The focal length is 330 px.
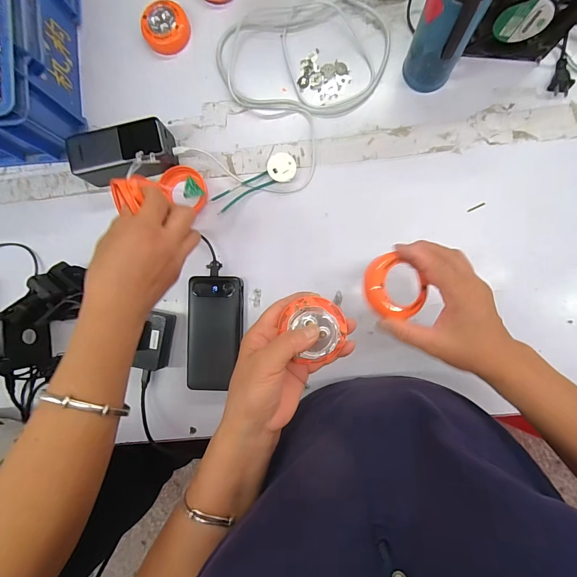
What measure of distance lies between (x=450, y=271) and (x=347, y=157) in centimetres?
25.8

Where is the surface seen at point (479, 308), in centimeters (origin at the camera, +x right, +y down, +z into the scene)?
(17.0, 1.8, 28.1)

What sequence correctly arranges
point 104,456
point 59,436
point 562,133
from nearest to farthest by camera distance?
point 59,436
point 104,456
point 562,133

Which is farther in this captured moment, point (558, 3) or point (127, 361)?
point (558, 3)

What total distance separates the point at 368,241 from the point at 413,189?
9.4 cm

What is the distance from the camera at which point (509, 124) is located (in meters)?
0.446

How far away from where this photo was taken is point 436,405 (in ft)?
0.931

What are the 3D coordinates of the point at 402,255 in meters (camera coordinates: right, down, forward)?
(0.109, -0.031, 0.309)

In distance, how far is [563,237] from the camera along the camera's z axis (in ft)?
1.408

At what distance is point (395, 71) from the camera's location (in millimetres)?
467

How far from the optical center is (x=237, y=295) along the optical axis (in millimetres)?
454

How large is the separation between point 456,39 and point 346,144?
163 millimetres

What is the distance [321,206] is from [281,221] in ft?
0.197

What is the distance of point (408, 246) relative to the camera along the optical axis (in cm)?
30.5

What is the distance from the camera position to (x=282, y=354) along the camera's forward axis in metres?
0.269

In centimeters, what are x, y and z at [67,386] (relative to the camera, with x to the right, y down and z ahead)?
(-17.7, 8.0, 26.7)

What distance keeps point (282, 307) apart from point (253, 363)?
65mm

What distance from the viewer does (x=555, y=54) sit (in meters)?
0.443

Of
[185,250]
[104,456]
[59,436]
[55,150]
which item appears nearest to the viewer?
[59,436]

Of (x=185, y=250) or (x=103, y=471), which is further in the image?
(x=185, y=250)

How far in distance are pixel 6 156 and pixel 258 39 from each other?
0.409 meters

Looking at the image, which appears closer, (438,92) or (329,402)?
(329,402)

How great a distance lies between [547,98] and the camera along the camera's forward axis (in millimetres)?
437
